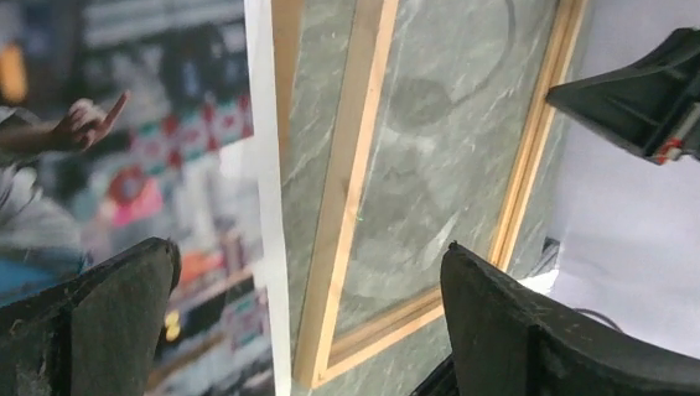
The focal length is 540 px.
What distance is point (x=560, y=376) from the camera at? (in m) 0.075
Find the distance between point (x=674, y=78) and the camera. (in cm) 39.7
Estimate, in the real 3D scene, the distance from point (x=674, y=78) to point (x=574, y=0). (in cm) 19.6
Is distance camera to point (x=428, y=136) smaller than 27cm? nope
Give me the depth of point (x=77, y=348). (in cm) 9.1
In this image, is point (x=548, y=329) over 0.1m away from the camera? nope
